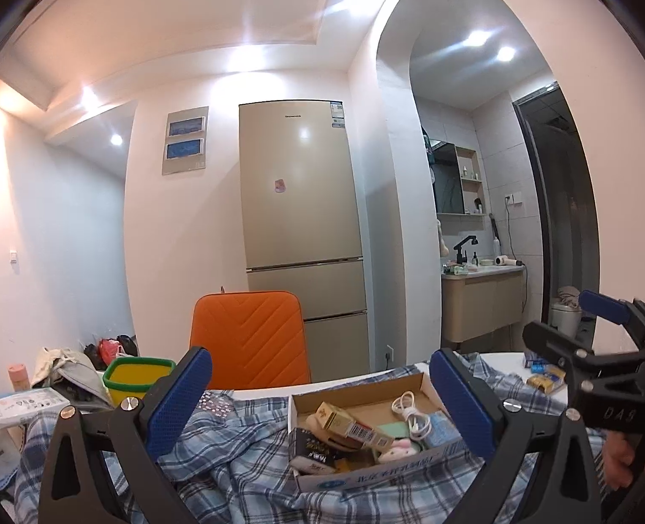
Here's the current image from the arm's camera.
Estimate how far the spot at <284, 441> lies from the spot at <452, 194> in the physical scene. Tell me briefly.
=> Roughly 1.98 m.
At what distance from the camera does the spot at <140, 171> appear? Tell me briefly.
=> Close to 1.40 m.
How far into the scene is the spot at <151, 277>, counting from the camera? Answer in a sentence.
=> The spot at <151, 277> sits about 1.44 m away.
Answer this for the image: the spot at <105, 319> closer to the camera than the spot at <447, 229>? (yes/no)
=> no
